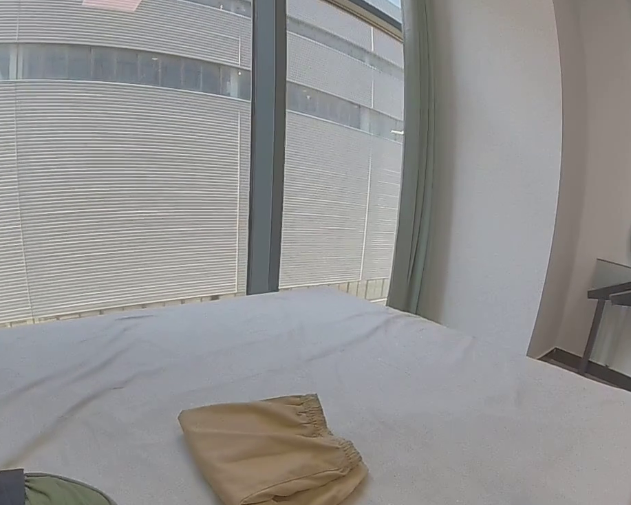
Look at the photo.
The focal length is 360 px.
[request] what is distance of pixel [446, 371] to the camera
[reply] about 0.951 meters
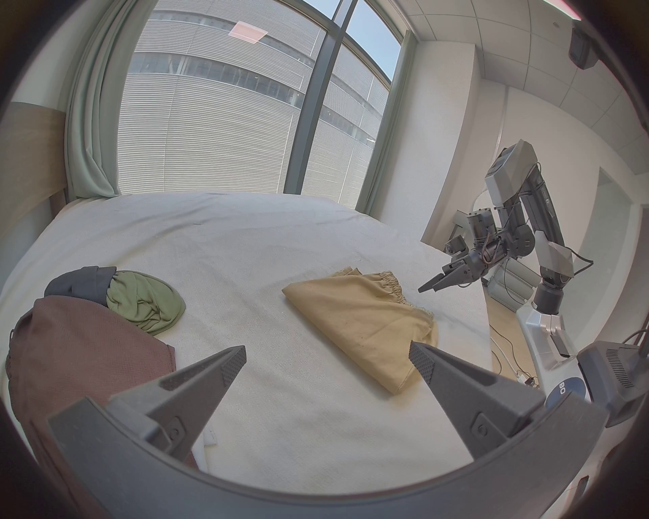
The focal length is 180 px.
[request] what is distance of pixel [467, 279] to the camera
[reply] about 0.296 meters
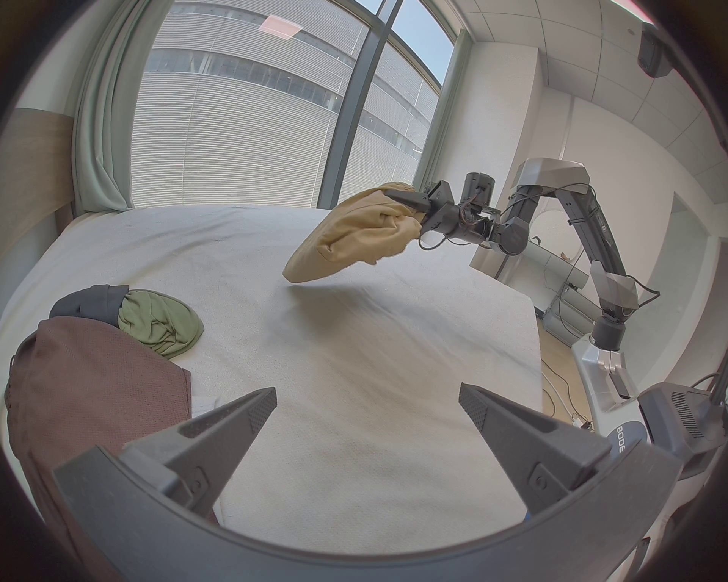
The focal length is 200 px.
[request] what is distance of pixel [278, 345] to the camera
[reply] about 0.263 meters
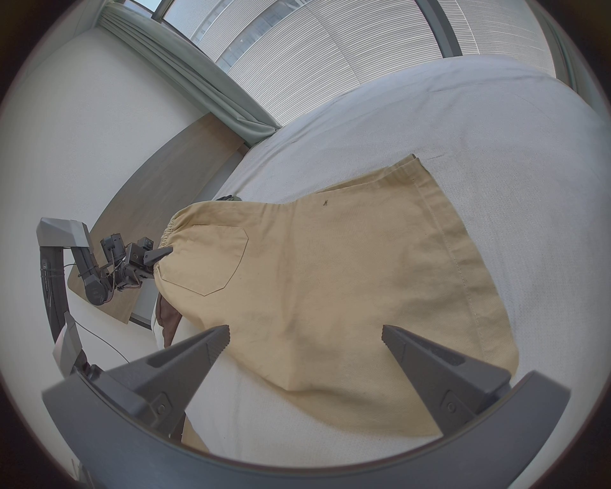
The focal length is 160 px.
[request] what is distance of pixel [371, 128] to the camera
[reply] about 0.294 meters
